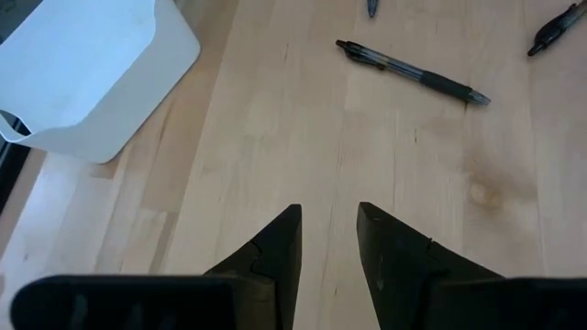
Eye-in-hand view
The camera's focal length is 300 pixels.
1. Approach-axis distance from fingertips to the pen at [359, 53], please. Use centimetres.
About 19.5 cm.
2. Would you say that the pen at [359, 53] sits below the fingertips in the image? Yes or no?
No.
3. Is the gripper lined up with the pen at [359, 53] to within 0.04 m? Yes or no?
No.
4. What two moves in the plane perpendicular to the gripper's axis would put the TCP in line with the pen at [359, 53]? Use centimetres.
Right 4.8 cm; up 6.2 cm.
